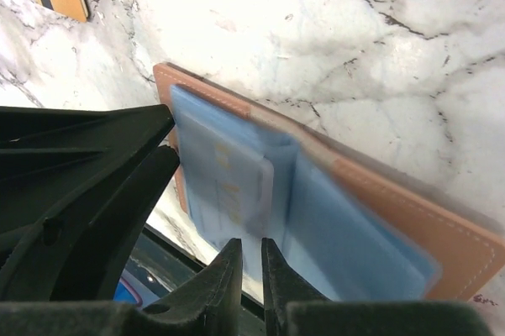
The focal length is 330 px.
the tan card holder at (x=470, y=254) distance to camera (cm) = 10.5
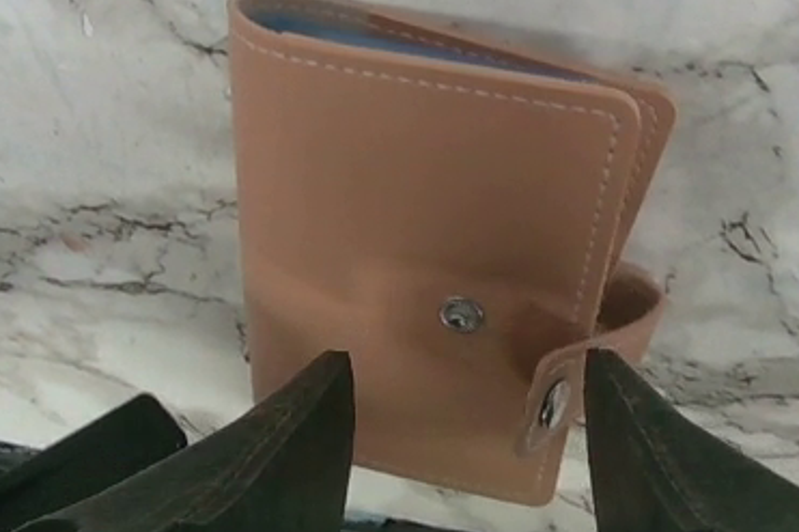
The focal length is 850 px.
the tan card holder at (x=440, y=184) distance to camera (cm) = 14.9
